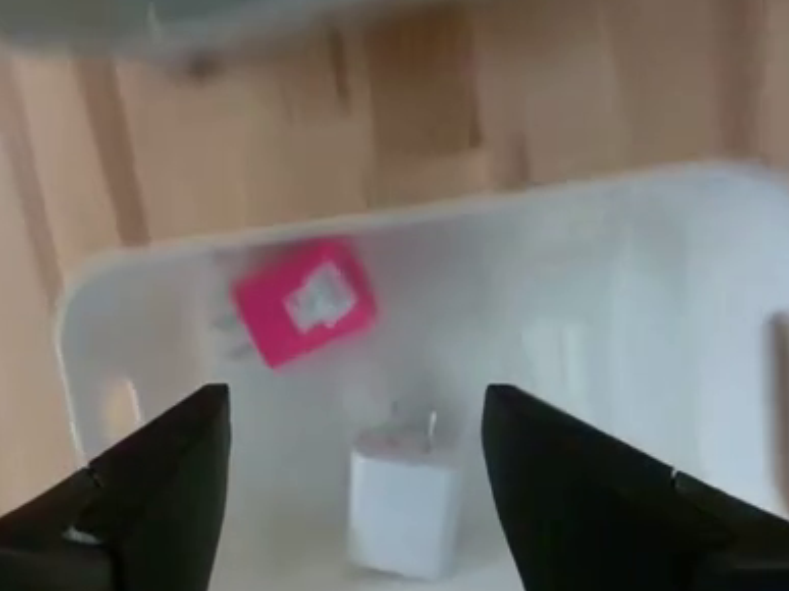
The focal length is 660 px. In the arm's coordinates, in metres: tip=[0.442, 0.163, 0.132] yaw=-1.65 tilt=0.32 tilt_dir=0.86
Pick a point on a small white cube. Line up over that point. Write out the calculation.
Small white cube: at (406, 508)
Where the gripper would land: (439, 299)
Gap right in the picture ≈ -0.007 m
Gap up in the picture ≈ -0.070 m
Picture right, in the arm's axes = (cos(yaw), sin(yaw)) = (cos(-1.65), sin(-1.65)) = (-0.079, -0.997)
Picture up, in the arm's axes = (-sin(yaw), cos(yaw)) = (0.997, -0.079)
Move = gap right · picture right + gap up · picture up = -0.007 · (-0.079, -0.997) + (-0.070) · (0.997, -0.079) = (-0.069, 0.013) m
Goal = tip + move = (0.442, 0.163) + (-0.069, 0.013) = (0.373, 0.176) m
Length of the move = √((-0.069)² + 0.013²) = 0.070 m
Lined up to begin with (within 0.02 m)? 0.070 ≥ 0.02, so no
